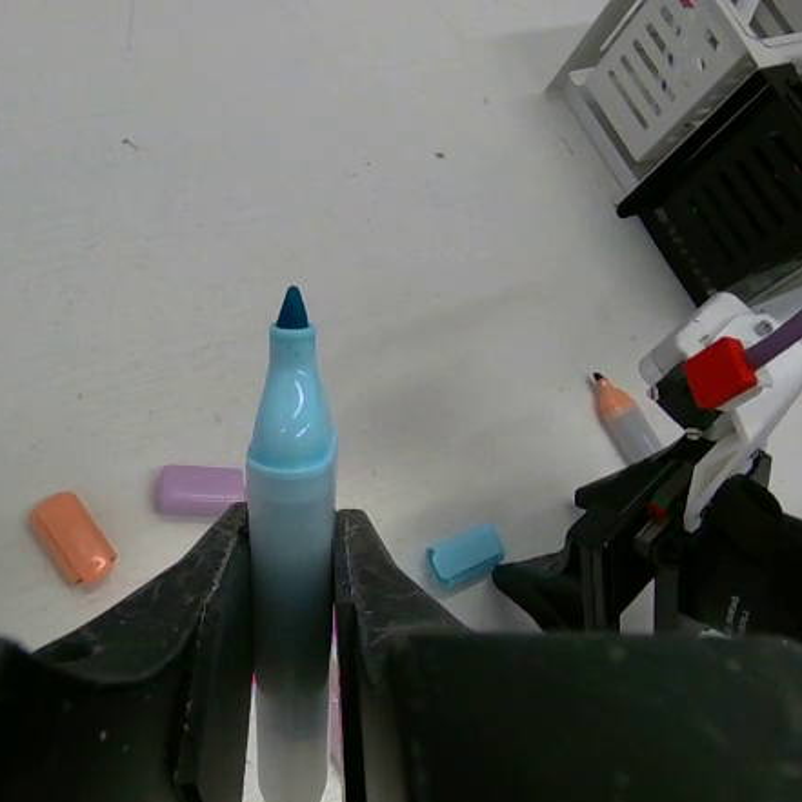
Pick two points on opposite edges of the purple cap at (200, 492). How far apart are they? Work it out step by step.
True span ≈ 2.4 cm
Endpoints: (200, 466), (200, 515)
Apparent span = 515 - 466 = 49 px
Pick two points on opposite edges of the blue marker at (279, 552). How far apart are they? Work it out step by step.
True span ≈ 1.3 cm
Endpoints: (251, 552), (329, 554)
Apparent span = √((329 - 251)² + (554 - 552)²) = 78 px
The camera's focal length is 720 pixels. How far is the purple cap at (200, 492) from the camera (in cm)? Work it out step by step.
Distance from the camera = focal length · true span / apparent span = 720 · 2.4 / 49 = 35.3 cm
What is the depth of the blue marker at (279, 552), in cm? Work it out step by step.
Distance from the camera = focal length · true span / apparent span = 720 · 1.3 / 78 = 12.0 cm
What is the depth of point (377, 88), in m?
0.492
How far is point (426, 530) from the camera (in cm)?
38.8
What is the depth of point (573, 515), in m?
0.418
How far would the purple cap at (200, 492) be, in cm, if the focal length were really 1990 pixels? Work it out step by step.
Distance from the camera = focal length · true span / apparent span = 1990 · 2.4 / 49 = 97.5 cm
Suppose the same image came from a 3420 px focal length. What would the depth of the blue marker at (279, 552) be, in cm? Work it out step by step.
Distance from the camera = focal length · true span / apparent span = 3420 · 1.3 / 78 = 57.0 cm
